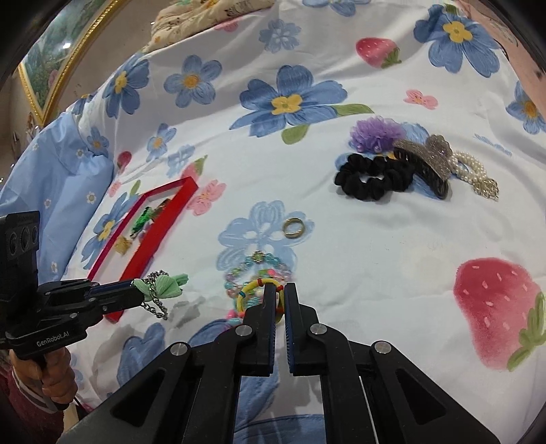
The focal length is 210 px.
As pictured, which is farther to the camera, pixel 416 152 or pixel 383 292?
pixel 416 152

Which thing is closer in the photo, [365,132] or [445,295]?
[445,295]

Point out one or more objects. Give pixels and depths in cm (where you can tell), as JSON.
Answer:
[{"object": "white bedsheet", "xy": [392, 246], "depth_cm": 16.2}, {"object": "black scrunchie", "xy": [370, 176], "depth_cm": 20.9}, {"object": "pearl bracelet", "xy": [473, 169]}, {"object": "purple fabric flower", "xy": [375, 132], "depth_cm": 23.9}, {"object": "gold ring", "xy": [294, 228]}]

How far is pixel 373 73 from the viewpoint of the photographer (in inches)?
14.07

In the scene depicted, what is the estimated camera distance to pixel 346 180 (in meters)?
0.209

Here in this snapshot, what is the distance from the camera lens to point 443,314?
0.107m

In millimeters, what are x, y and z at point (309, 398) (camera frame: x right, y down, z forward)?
(21, 107, 106)

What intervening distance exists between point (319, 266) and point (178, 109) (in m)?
0.621

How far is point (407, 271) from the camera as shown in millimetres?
143

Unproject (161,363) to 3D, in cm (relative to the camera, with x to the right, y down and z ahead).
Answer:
(-4.0, 4.5, 5.5)

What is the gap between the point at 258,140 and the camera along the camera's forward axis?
37.8cm

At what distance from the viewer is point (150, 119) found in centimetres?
52.7

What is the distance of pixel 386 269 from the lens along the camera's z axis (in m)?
0.151

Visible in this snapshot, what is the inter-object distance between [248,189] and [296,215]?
98 mm

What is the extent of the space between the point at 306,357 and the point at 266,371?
0.016 meters

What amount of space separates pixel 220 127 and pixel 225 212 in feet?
1.094

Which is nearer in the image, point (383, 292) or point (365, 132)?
point (383, 292)

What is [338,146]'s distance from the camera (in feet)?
0.939
